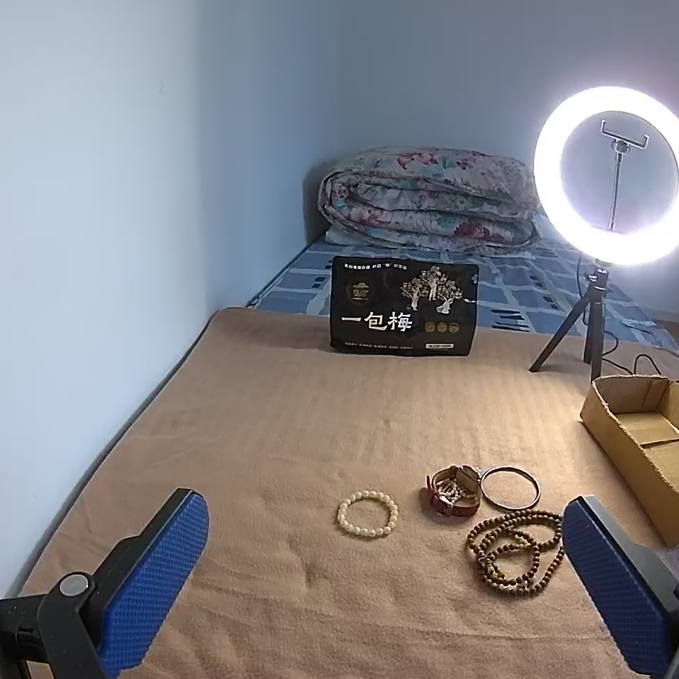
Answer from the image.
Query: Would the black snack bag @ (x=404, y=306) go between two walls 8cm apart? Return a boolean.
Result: False
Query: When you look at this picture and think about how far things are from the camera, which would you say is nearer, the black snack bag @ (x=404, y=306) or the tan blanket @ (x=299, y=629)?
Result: The tan blanket
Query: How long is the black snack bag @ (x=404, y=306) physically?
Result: 23.3cm
